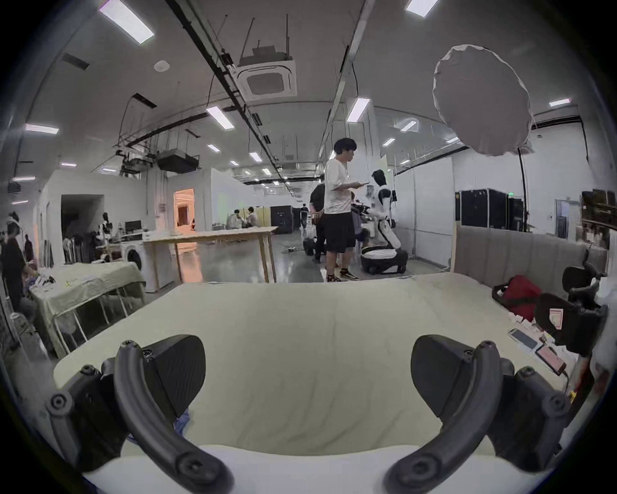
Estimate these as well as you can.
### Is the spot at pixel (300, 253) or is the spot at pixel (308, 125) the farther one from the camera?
The spot at pixel (308, 125).

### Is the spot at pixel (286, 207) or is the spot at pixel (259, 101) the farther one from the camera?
The spot at pixel (286, 207).

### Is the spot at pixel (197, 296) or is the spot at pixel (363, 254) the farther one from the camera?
The spot at pixel (363, 254).

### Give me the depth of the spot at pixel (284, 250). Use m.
4.78 meters.

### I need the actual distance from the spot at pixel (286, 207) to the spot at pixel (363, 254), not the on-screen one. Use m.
5.78 meters.

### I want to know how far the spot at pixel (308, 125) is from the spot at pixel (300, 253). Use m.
5.55 meters.

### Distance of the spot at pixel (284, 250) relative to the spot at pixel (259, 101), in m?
5.11 meters.

